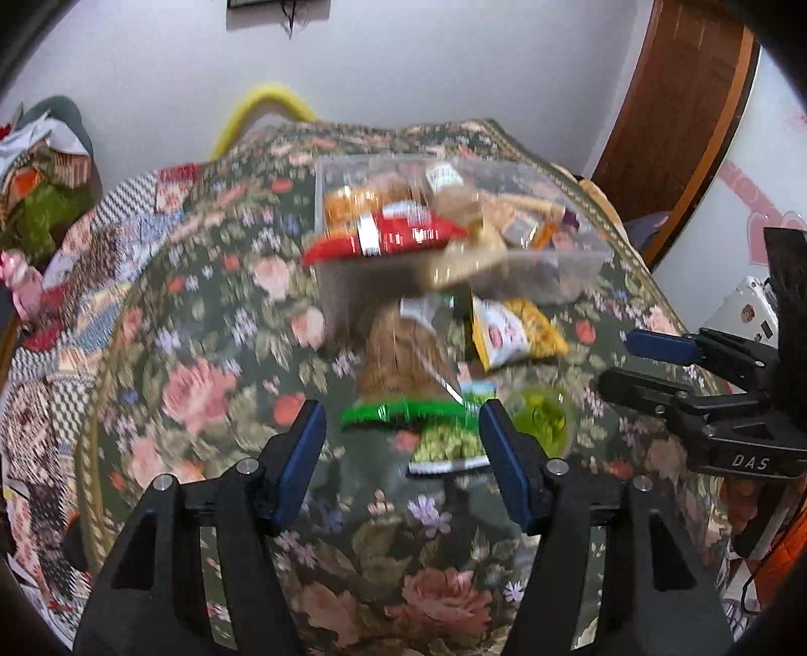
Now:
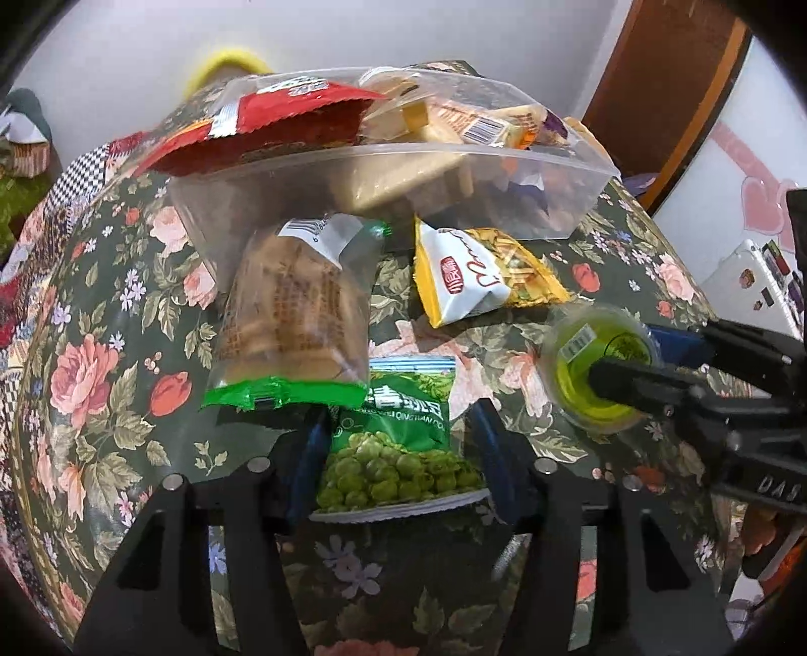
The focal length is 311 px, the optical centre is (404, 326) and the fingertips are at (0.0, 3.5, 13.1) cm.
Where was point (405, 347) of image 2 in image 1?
[464, 379]
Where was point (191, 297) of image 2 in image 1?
[301, 338]
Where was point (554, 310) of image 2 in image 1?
[558, 358]
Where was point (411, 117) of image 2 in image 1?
[472, 226]
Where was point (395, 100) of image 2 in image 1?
[465, 217]
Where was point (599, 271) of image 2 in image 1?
[596, 326]
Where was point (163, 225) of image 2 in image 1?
[264, 275]
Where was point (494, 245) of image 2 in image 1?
[521, 314]
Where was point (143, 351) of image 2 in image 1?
[260, 376]
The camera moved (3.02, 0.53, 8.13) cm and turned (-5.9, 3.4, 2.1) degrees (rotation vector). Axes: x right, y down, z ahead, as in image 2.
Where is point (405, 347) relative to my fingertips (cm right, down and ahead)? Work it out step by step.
Match in image 1: (464, 379)
Lens distortion: small
Corrected for the turn = (464, 379) rotated by (5.9, -3.4, -2.1) degrees = (446, 344)
Parallax in x = 446 - 405 = 41 px
Pixels from centre = 446 - 404 = 42 px
Depth = (focal length * move right - pixels from centre * move ahead) / parallax = (311 * 3.02 - 42 * 8.13) / 41 = (939.22 - 341.46) / 41 = 597.76 / 41 = 14.6 cm
Right of the camera = (x - centre x) * depth / focal length = (405 - 404) * 14.6 / 311 = 0.0 cm
Down from the camera = (y - centre y) * depth / focal length = (347 - 326) * 14.6 / 311 = 1.0 cm
Offset = (right, down, depth) - fingertips = (0.0, 1.0, 14.6) - (0.0, 3.5, 13.1) = (0.0, -2.5, 1.5) cm
Between the fingers? no
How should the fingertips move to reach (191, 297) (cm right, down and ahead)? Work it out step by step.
Match in image 1: (301, 338)
Lens distortion: too large to triangulate
Estimated depth: about 15.3 cm
Right of the camera: about -12.7 cm
Down from the camera: about -1.7 cm
Offset = (right, down, depth) - fingertips = (-12.7, -1.7, 15.3) - (0.0, 3.5, 13.1) = (-12.7, -5.2, 2.2) cm
Between the fingers? no
